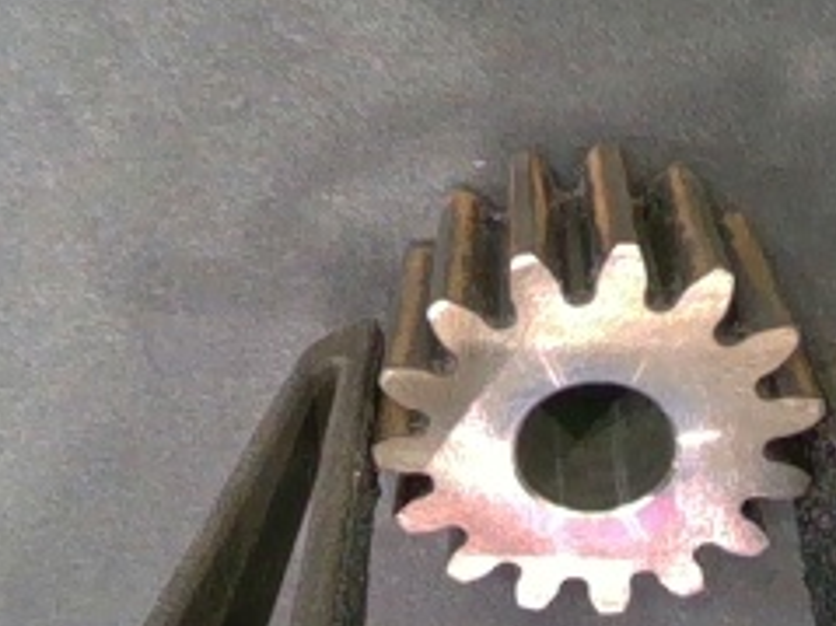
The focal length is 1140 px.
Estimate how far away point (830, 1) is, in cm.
10.9
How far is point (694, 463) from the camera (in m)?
0.110
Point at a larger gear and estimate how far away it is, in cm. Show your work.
Location: (596, 379)
Edge pixels: (393, 340), (807, 428)
Size in pixels = sqrt((807 - 393)^2 + (428 - 340)^2) = 423 px
True size ≈ 4.0 cm
Distance from the camera = focal length * true size / size in pixels = 1140 * 4.0 / 423 = 10.8 cm
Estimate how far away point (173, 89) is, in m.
0.116
